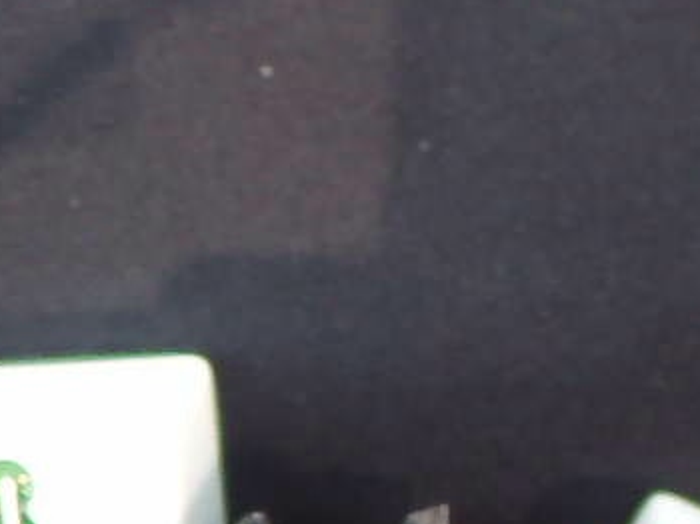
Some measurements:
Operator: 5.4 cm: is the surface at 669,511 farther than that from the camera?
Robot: yes
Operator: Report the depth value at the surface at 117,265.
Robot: Its depth is about 11.3 cm.
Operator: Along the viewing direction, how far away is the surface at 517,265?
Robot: Roughly 10.8 cm.
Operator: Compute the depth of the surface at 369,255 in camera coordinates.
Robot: The surface at 369,255 sits about 10.9 cm away.
